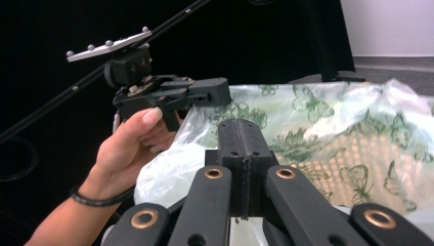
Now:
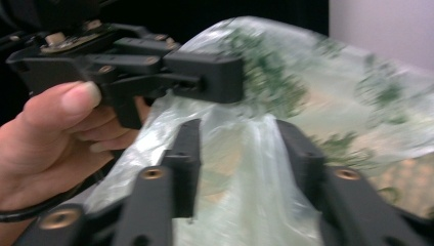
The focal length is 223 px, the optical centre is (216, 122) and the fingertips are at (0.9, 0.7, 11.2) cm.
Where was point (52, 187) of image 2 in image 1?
[129, 179]
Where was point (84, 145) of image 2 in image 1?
[146, 149]
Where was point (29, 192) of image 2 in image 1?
[116, 184]
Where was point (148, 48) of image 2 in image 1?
[180, 85]
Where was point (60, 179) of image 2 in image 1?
[134, 174]
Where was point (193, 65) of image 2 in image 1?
[203, 88]
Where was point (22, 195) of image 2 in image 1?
[112, 186]
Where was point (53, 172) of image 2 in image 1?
[130, 168]
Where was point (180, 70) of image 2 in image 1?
[197, 92]
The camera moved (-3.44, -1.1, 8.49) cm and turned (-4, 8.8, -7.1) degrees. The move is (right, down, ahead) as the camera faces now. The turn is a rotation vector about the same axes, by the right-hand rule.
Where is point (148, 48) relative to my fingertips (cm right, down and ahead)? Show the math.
Match in image 1: (180, 85)
Lens distortion: too large to triangulate
Depth by eye ≈ 15.5 cm
Right of the camera = (x - centre x) * depth / focal length = (148 - 216) * 15.5 / 223 = -4.7 cm
Down from the camera = (y - centre y) * depth / focal length = (48 - 122) * 15.5 / 223 = -5.1 cm
Offset = (right, down, depth) - fingertips = (-4.7, -5.1, 15.5) - (0.9, 0.7, 11.2) = (-5.6, -5.8, 4.3) cm
Between the fingers? no
